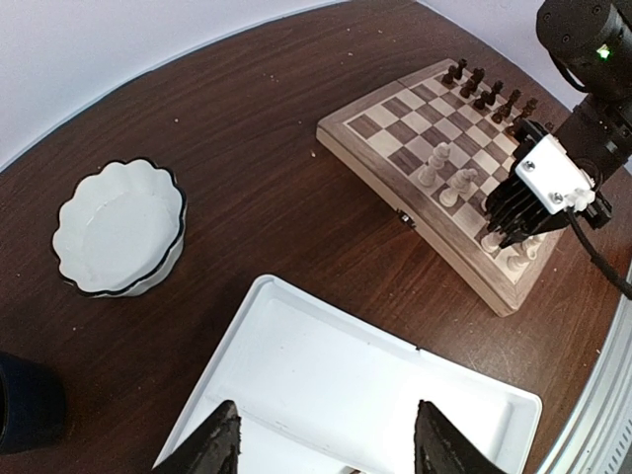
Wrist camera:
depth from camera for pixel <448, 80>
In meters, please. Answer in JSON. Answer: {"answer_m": 0.410}
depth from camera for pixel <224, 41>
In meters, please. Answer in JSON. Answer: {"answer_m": 0.445}
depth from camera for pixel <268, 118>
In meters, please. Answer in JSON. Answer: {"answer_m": 0.377}
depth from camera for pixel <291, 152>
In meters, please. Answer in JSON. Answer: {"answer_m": 0.358}
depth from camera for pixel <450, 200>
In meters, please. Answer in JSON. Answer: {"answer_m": 0.316}
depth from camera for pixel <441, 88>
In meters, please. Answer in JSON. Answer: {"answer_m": 0.406}
